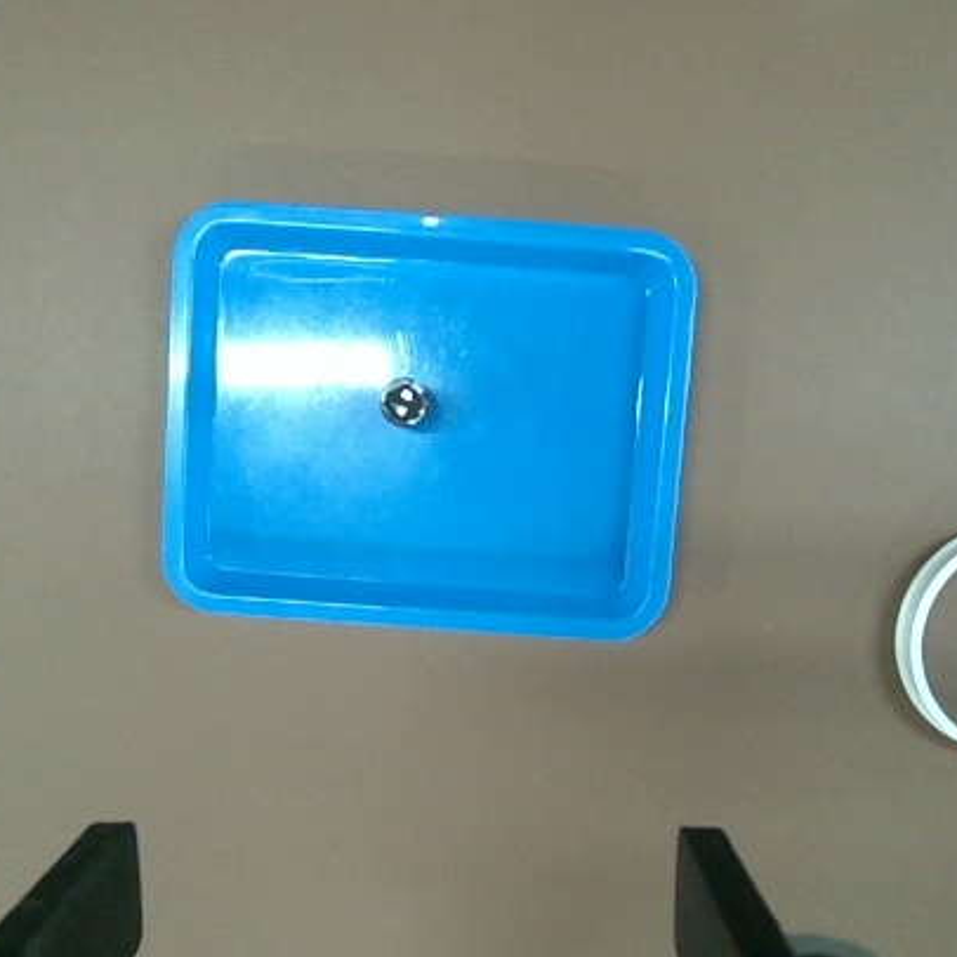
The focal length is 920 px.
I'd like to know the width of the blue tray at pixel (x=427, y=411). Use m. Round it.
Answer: It measures about 0.33 meters.
